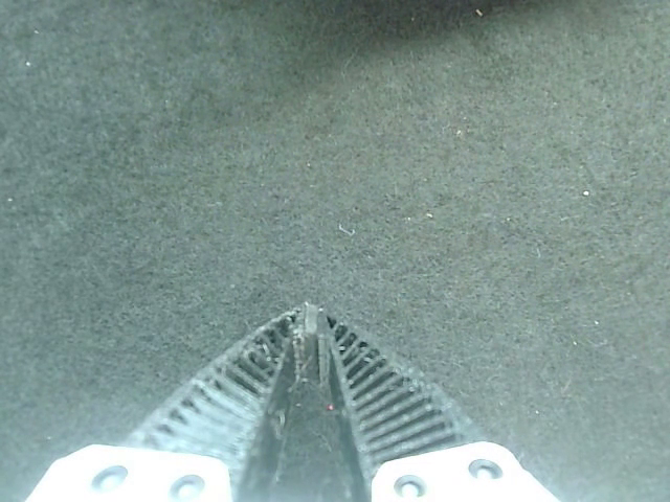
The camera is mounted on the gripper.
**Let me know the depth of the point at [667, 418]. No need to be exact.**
14 cm.

